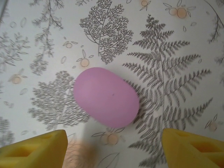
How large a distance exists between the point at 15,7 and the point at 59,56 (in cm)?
7.8

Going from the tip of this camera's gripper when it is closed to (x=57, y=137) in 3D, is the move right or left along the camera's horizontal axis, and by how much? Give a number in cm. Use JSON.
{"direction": "left", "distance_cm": 3.4}

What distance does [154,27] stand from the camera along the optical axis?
0.15 metres

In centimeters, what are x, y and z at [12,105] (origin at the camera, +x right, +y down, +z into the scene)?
(-10.0, 2.1, 13.5)

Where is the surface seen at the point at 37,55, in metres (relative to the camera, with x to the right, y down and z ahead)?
(-0.080, -0.030, 0.143)

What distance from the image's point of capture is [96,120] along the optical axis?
0.13m

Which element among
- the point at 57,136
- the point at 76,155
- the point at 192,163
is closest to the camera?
the point at 192,163

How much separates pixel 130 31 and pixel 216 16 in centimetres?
10.0

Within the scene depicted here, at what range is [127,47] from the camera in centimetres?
14.6

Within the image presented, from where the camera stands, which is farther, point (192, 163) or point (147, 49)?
point (147, 49)

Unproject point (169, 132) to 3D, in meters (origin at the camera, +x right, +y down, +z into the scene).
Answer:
(0.035, 0.030, 0.083)

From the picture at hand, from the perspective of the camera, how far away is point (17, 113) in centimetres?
13.4

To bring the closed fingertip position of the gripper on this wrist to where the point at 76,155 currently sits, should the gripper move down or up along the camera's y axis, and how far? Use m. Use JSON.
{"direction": "down", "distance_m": 0.032}

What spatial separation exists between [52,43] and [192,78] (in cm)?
15.3

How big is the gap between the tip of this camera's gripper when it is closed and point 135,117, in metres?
0.05

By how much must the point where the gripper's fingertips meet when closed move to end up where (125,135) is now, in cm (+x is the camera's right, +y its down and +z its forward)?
(1.1, 1.4, 3.9)

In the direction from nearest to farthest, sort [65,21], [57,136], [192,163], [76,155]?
1. [192,163]
2. [57,136]
3. [76,155]
4. [65,21]

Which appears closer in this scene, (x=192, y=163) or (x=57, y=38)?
(x=192, y=163)

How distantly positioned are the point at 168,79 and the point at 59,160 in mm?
119

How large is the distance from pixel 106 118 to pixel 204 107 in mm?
99

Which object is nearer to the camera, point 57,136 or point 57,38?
point 57,136

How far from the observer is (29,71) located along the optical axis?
0.14m

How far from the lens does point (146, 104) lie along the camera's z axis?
0.14 m

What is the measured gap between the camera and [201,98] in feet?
0.45

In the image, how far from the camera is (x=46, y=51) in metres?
0.14

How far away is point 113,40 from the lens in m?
0.15
